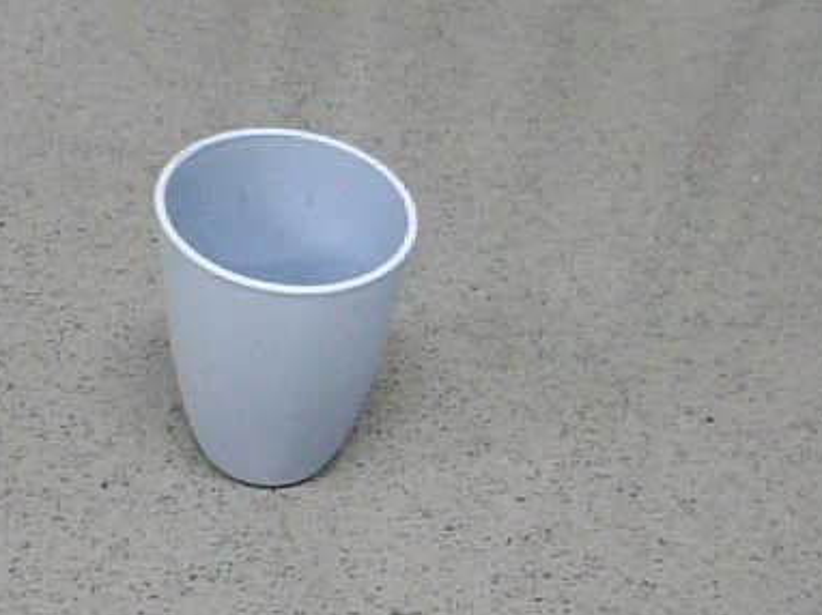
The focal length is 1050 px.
(1) Judging by the image, how wide do you think the cup @ (291,231) is? Answer in cm.
Solution: Approx. 6.8 centimetres
(2) At what distance from the camera does the cup @ (291,231) appear? Answer in cm.
Solution: Approx. 36.2 centimetres
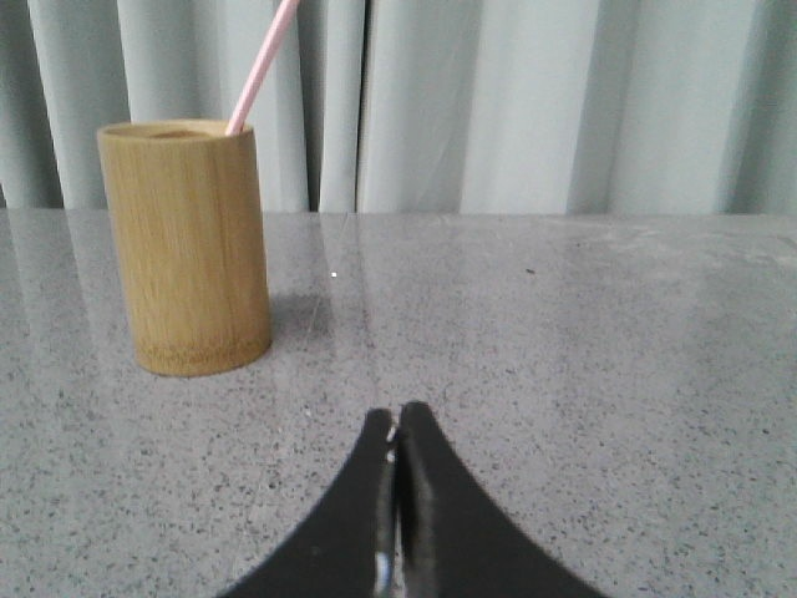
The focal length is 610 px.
(3) At what distance from the camera does the cup appear? Answer in cm.
Solution: Approx. 29.9 centimetres
